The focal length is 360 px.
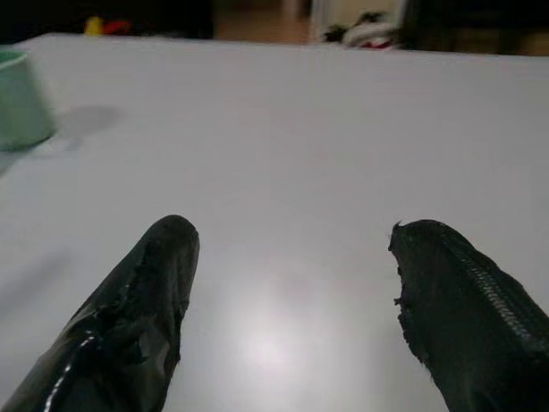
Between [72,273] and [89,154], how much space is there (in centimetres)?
15.7

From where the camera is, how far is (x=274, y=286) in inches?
8.37

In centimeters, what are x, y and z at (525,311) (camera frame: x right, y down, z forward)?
(4.3, 1.8, 6.2)

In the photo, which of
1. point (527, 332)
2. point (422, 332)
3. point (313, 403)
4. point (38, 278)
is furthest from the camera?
point (38, 278)

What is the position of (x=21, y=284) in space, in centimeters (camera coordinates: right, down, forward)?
(-15.6, 4.9, 22.0)

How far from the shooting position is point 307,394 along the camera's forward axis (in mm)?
164

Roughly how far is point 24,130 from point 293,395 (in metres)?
0.339

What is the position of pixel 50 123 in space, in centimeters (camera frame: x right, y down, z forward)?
(-22.7, -8.3, 35.9)

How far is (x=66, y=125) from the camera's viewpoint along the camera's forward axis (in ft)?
1.279

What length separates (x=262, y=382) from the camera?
0.556ft

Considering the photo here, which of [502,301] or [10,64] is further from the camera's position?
[10,64]

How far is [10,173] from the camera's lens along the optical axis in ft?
1.056

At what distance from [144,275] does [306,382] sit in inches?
4.97

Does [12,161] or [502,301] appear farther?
[12,161]

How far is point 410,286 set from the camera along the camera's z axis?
0.095m

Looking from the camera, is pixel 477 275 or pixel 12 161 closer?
pixel 477 275

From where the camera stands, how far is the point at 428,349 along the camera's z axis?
86mm

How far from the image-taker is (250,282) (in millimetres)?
215

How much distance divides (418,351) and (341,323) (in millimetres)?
102

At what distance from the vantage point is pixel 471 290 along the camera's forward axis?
69 millimetres

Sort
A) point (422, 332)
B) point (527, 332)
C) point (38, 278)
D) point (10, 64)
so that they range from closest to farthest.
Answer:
point (527, 332) → point (422, 332) → point (38, 278) → point (10, 64)

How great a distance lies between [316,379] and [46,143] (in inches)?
13.71
